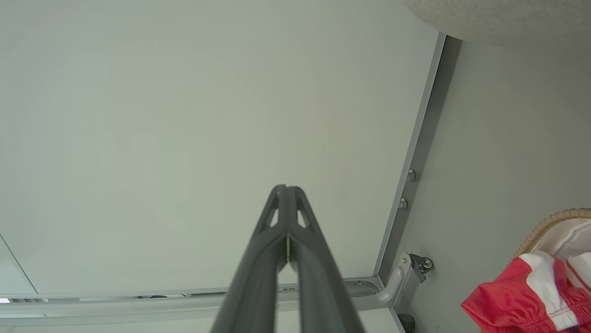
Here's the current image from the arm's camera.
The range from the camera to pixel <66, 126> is 572 mm.
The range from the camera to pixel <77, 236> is 706 mm.
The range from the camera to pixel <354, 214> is 812 mm.
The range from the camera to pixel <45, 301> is 756 mm.
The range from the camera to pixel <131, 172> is 648 mm.
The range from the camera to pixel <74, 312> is 712 mm.
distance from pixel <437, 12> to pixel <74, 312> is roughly 1098 mm
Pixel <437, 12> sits 277 mm from the camera.
